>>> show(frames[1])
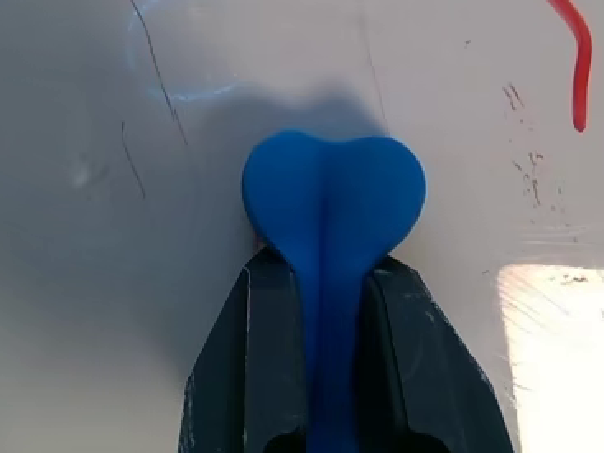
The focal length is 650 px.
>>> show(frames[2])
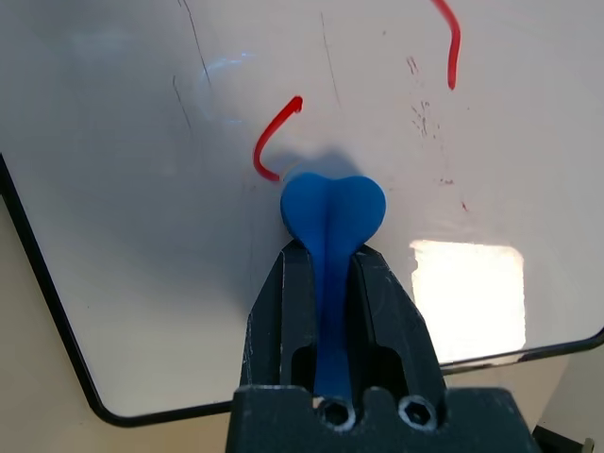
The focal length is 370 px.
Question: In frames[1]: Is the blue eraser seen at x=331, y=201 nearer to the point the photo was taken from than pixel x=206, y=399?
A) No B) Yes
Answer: A) No

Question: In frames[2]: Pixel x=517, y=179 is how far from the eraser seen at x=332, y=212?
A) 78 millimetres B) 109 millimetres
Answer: A) 78 millimetres

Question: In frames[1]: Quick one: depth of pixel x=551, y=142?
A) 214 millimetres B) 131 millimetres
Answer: B) 131 millimetres

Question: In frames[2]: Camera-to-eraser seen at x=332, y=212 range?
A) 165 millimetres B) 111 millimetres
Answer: B) 111 millimetres

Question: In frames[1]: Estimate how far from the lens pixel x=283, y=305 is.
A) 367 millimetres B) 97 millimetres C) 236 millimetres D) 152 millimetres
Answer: B) 97 millimetres

